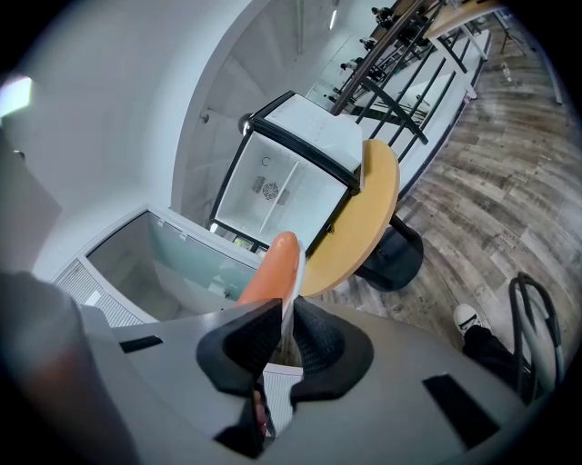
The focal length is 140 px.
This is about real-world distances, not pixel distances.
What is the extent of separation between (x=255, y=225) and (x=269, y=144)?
0.377 meters

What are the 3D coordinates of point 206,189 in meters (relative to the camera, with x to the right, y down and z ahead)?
(-1.810, -0.914, 2.658)

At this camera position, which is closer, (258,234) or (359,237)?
(359,237)

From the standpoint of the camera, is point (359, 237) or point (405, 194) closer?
point (359, 237)

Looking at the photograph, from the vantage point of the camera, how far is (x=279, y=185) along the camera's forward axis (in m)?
0.699

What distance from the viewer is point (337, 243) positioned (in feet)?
1.638

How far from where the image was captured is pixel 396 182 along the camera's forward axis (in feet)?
1.136

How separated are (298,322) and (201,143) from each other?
3.420 m

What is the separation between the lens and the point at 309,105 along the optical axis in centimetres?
52.1

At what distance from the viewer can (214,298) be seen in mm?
2119

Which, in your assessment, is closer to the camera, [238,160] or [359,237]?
[359,237]

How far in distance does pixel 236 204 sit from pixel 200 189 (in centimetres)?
265.3

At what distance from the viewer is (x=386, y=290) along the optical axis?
879mm

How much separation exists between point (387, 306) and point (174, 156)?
2360mm

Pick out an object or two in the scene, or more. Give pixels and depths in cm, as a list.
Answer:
- food (274, 272): 11.9 cm

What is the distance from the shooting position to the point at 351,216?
495 millimetres

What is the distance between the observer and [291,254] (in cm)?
12.4

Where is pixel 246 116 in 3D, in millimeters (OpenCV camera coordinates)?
(-819, -2178, 2097)
